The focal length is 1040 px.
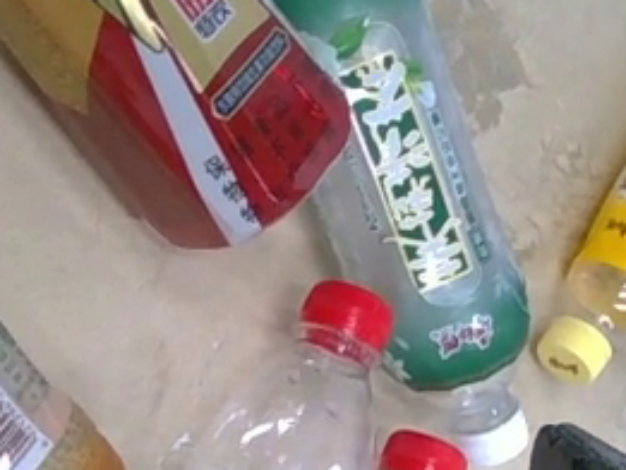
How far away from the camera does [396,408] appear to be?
43.2 cm

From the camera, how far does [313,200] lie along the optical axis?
383mm

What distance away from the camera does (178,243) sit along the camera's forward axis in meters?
0.33

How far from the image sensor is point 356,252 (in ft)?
1.23

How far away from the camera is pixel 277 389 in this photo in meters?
0.34

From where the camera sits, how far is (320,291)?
0.36m

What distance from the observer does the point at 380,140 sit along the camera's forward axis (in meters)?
0.35

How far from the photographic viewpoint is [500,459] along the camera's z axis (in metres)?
0.41

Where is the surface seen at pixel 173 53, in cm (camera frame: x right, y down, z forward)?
(-3.9, -4.9, 28.5)

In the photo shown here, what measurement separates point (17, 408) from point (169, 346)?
107 mm

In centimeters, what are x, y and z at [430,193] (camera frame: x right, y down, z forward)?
(4.0, -1.4, 36.2)

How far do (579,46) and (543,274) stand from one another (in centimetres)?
11.9

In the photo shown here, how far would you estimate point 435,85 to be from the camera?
359 millimetres

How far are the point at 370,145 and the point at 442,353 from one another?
8.1cm

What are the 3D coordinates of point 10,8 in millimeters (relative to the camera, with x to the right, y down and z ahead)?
(-83, -62, 281)

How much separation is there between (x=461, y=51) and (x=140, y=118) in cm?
21.7
